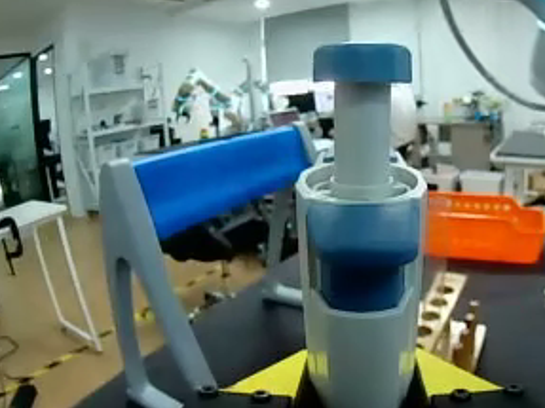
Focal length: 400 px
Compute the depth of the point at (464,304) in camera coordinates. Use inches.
20.8
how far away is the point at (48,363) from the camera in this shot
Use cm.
174.2
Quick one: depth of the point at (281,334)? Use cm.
53.0
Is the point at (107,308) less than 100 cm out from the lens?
No.
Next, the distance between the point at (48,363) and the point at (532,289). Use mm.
2115
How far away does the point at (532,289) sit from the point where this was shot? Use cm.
52.3
